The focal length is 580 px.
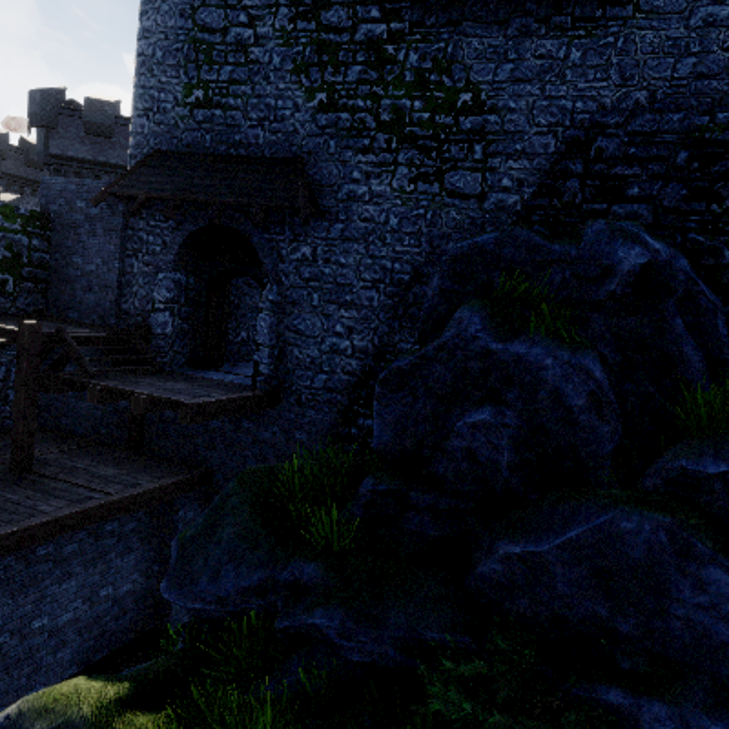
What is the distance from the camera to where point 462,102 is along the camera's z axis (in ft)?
40.2

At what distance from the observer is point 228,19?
14792mm

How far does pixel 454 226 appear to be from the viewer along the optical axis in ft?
40.8

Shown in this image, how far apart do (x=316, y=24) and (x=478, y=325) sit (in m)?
9.33

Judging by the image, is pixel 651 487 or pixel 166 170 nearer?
pixel 651 487

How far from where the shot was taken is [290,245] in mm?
14296

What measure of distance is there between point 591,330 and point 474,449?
2.67m

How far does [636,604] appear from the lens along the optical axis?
6156 mm

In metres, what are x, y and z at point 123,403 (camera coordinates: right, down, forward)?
(-6.30, 1.05, 16.70)

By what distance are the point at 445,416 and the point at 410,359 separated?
1.20 metres

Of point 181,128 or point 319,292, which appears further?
point 181,128

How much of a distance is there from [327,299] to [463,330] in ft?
19.4

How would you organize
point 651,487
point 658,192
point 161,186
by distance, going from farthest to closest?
1. point 161,186
2. point 658,192
3. point 651,487

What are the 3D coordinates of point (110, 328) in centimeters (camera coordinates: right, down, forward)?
(-647, -93, 1634)

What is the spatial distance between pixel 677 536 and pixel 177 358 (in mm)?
13507

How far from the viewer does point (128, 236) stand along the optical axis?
650 inches

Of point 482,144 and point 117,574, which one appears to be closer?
point 482,144

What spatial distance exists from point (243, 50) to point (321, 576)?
494 inches

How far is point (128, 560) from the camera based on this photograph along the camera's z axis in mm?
14411

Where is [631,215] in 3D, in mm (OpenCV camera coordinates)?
(5027, -2788, 10325)

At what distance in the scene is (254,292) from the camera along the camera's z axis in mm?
19277

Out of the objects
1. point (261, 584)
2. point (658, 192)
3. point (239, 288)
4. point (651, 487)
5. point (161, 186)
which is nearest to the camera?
point (651, 487)

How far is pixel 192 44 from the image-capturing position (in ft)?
50.2
